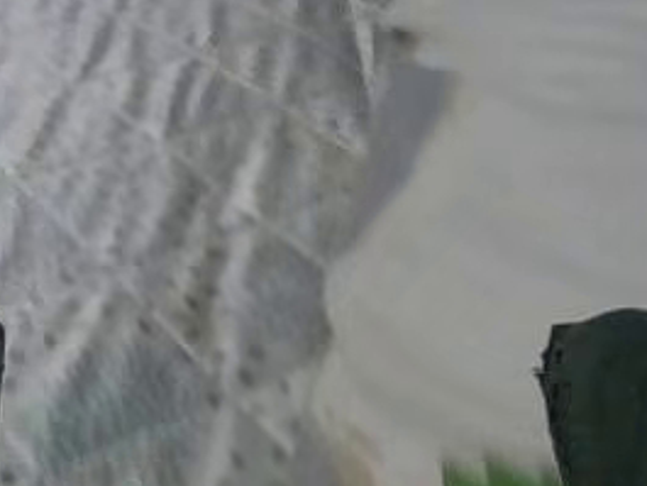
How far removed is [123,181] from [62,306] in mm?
118

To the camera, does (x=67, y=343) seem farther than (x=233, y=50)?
No

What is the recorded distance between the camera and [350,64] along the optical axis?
0.723 meters

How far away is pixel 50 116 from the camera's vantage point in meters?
0.617

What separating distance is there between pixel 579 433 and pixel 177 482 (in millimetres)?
305

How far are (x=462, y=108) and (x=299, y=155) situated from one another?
0.783ft

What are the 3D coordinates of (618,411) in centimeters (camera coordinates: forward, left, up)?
(9.1, -2.6, -1.5)

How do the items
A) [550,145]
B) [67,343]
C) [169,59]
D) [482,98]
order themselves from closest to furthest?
1. [550,145]
2. [482,98]
3. [67,343]
4. [169,59]

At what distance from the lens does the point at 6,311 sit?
0.453 meters

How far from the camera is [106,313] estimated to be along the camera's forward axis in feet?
1.520

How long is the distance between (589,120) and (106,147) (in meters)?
0.333

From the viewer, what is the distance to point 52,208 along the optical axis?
531 millimetres

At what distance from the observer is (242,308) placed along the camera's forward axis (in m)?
0.480

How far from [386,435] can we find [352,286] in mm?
85

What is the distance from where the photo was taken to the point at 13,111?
0.618m

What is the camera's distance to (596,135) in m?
0.332

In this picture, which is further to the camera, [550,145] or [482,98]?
[482,98]

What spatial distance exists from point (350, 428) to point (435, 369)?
0.028 m

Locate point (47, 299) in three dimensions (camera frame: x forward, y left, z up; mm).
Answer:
(466, 133, -27)

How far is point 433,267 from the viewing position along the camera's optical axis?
0.315m

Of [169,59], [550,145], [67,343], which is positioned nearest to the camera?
[550,145]

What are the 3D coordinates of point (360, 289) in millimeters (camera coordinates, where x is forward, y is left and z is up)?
(334, -11, -16)
